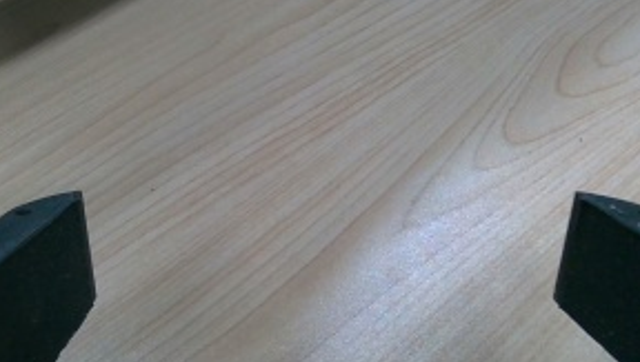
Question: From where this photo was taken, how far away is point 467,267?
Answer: 178 millimetres

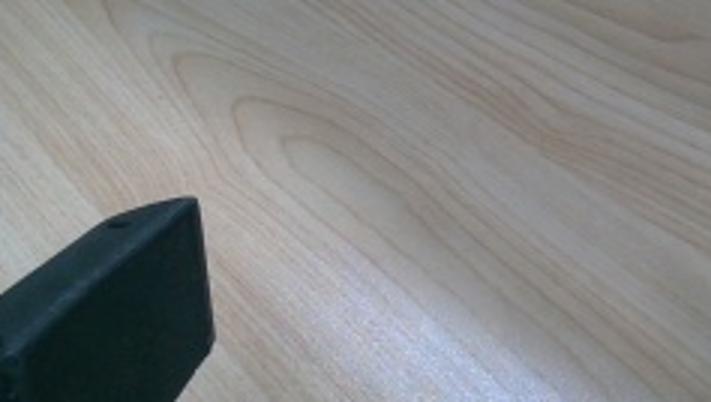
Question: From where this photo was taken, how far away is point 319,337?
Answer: 195 millimetres

